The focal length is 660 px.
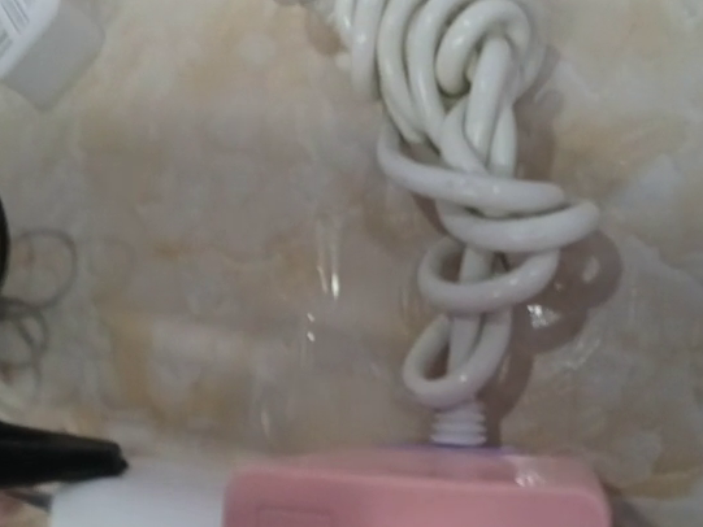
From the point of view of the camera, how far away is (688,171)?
0.570ft

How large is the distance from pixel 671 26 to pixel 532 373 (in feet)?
0.376

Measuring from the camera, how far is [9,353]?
264 mm

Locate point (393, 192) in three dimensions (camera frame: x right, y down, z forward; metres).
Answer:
(0.013, -0.023, 0.210)

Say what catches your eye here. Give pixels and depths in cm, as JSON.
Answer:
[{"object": "pink block", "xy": [411, 514], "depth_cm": 9.4}]

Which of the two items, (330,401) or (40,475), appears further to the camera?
(330,401)

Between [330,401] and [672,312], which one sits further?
[330,401]

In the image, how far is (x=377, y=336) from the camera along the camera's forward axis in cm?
20.0

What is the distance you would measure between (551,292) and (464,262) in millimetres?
30

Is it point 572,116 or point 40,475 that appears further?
point 572,116

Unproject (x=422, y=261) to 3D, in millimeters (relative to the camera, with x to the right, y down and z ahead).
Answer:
(20, -1, 186)

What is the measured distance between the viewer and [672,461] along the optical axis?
0.158 m

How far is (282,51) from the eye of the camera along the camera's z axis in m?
0.243

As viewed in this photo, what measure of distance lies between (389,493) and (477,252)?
0.085 metres

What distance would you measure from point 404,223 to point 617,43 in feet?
0.288

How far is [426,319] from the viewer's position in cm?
19.5

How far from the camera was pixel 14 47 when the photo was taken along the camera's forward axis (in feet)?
0.886

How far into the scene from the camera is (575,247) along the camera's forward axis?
7.18 inches
